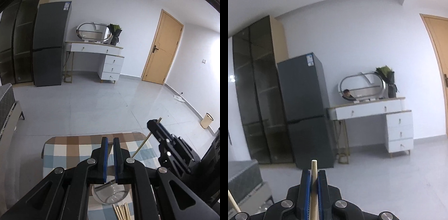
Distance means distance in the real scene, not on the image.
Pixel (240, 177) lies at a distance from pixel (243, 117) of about 1.45 metres.
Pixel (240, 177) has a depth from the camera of 0.73 metres.
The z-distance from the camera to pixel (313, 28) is 2.16 metres.
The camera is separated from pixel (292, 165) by 1.85 metres.
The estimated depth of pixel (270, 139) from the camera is 1.87 metres.
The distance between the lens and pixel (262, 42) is 1.81 metres.
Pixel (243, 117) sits 1.90 metres from the camera.
